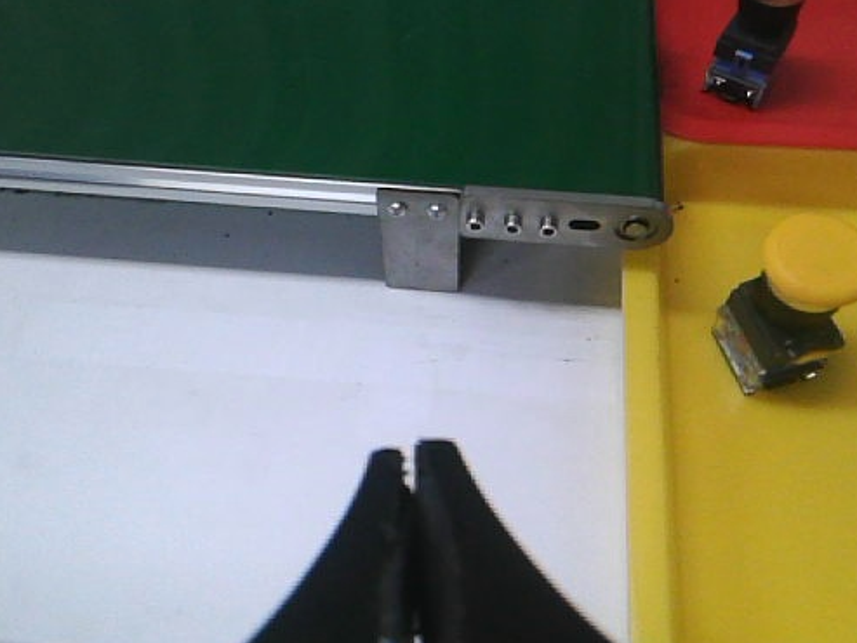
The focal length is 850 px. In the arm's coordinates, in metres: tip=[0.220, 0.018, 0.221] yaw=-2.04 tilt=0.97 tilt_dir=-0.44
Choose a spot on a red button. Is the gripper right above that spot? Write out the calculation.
Red button: pixel (760, 13)
Going straight down, the gripper lands: below the image
Error right in the image ≈ 0.153 m
Error up in the image ≈ 0.285 m
Image right, in the arm's axes = (cos(yaw), sin(yaw)) = (cos(-2.04), sin(-2.04)) = (-0.452, -0.892)
Image up, in the arm's axes = (-sin(yaw), cos(yaw)) = (0.892, -0.452)
Move = error right · image right + error up · image up = 0.153 · (-0.452, -0.892) + 0.285 · (0.892, -0.452) = (0.185, -0.265) m
Target = tip + move = (0.220, 0.018) + (0.185, -0.265) = (0.405, -0.247) m
Length of the move = √(0.185² + (-0.265)²) = 0.323 m
Lined up (within 0.02 m)? 0.323 ≥ 0.02, so no
